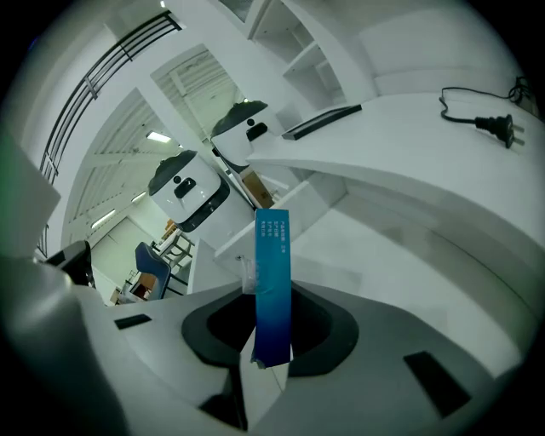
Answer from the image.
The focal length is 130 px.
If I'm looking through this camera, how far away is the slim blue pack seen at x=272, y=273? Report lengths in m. Around 0.081 m.
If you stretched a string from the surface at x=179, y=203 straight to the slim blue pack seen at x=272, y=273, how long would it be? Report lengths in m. Around 0.977 m.
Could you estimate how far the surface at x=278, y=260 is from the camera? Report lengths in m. Around 0.084 m.
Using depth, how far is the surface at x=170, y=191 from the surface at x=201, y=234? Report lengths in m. Around 0.393 m.
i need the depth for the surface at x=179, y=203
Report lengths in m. Around 0.793 m.
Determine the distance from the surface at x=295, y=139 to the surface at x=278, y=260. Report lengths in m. Around 0.294 m.
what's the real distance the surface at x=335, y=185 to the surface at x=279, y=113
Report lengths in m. Around 1.159 m.
